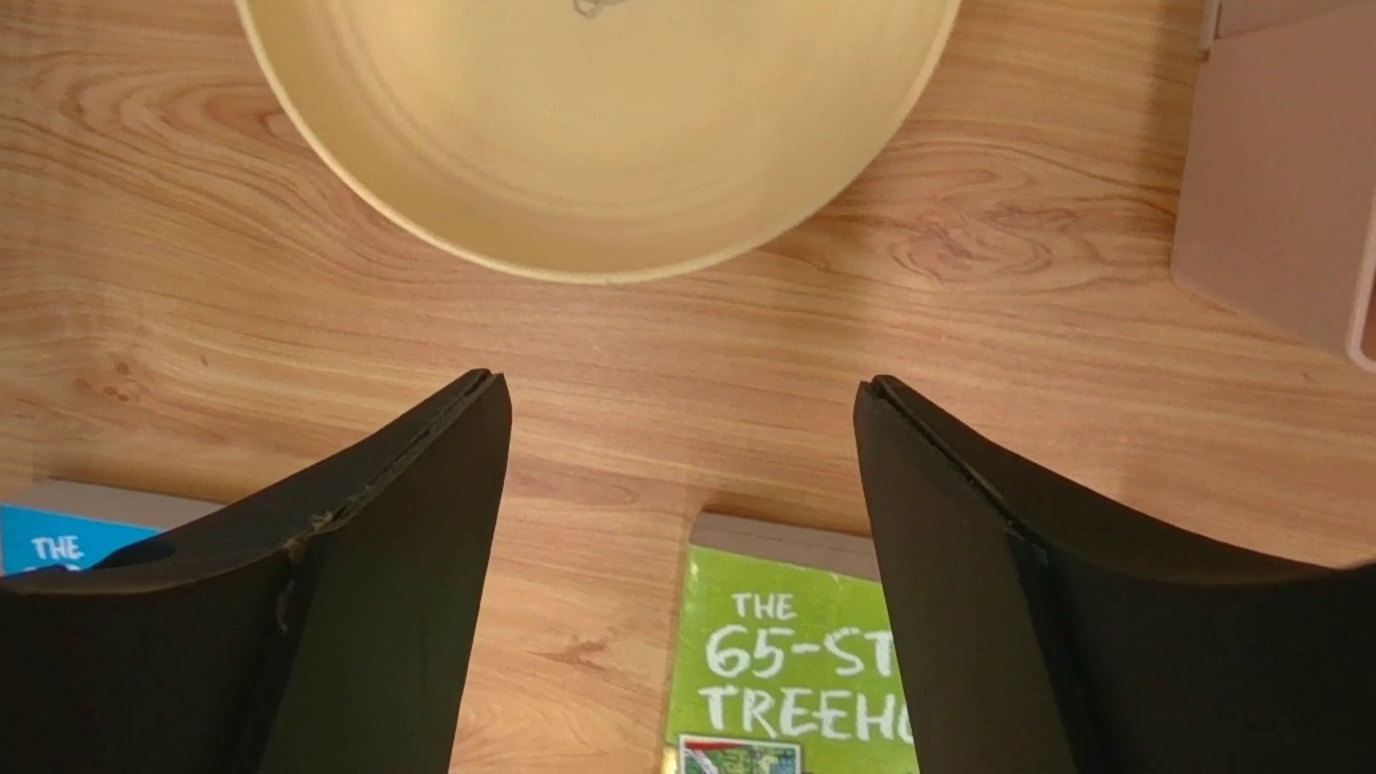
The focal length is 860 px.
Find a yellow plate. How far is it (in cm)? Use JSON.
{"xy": [598, 15], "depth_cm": 26.0}
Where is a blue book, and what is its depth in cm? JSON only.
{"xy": [70, 522], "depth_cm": 29.7}
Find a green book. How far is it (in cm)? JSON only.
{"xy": [787, 689], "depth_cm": 26.2}
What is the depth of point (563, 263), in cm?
24.0
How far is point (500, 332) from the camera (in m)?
0.284
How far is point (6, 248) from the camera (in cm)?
30.8
